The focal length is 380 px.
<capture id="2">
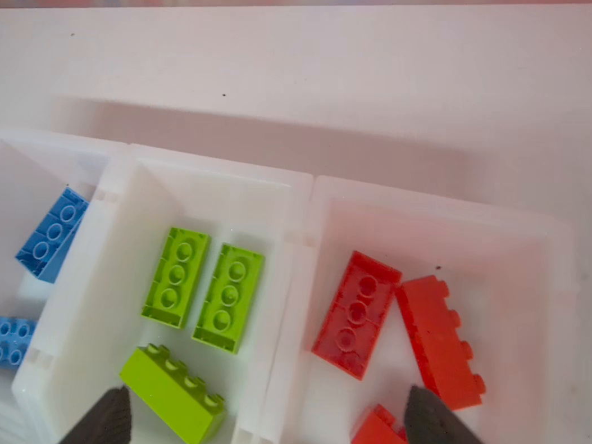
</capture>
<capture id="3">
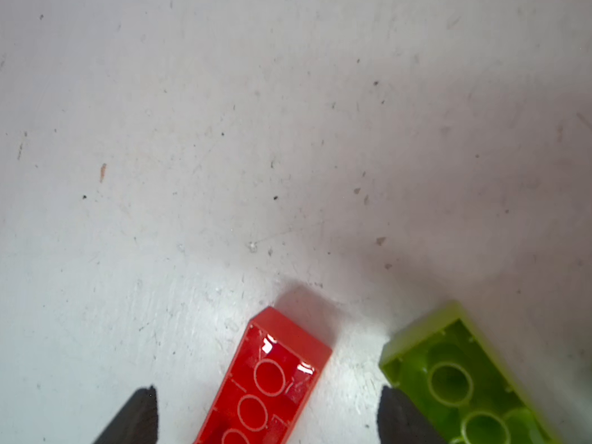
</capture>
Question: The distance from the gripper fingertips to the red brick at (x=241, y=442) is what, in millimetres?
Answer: 70

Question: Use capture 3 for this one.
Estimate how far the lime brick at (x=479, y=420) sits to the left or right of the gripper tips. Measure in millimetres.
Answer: right by 69

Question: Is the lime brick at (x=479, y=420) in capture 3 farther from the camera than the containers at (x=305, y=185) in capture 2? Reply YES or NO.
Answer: NO

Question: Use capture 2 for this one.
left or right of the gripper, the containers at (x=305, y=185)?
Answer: right

